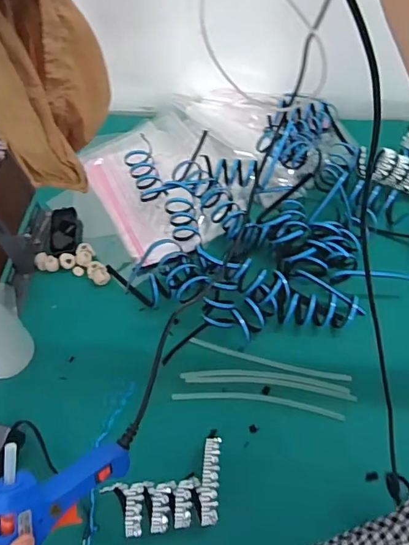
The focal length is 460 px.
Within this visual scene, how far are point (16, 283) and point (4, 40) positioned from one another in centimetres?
49.2

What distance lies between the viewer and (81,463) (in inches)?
14.41

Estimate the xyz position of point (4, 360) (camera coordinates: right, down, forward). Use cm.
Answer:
(-32.0, 14.1, 74.4)

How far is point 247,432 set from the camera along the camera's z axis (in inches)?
26.84

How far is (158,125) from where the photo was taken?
3.409ft

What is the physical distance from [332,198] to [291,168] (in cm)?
10.4

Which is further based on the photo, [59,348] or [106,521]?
[59,348]

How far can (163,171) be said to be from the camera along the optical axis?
0.943 meters

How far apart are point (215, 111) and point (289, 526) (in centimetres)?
82.2

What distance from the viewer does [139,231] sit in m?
0.919

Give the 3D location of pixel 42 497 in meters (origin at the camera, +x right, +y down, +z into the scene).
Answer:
(-0.116, 0.162, 0.333)

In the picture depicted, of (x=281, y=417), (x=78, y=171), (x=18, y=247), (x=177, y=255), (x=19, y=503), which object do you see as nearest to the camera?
(x=19, y=503)

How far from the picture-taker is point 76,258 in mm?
863

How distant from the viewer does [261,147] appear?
3.067ft

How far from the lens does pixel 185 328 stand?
770 mm

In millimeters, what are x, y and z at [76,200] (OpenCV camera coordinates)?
(-264, -148, 956)

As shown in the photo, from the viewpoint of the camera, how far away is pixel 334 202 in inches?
33.60

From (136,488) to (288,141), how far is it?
67.0cm

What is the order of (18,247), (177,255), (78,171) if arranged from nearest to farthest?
(78,171), (177,255), (18,247)

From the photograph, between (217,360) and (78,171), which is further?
(217,360)

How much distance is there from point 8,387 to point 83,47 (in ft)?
1.710

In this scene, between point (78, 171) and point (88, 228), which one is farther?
point (88, 228)

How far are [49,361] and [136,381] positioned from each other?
6.08 inches
